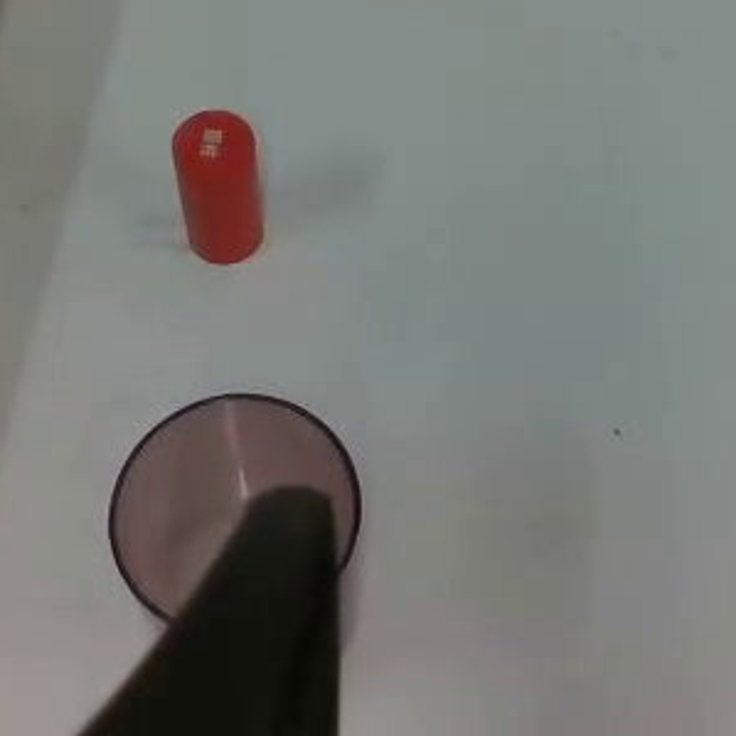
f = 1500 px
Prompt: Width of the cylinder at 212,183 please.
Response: Approximately 30 millimetres.

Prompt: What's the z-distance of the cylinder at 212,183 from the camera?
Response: Approximately 523 millimetres.

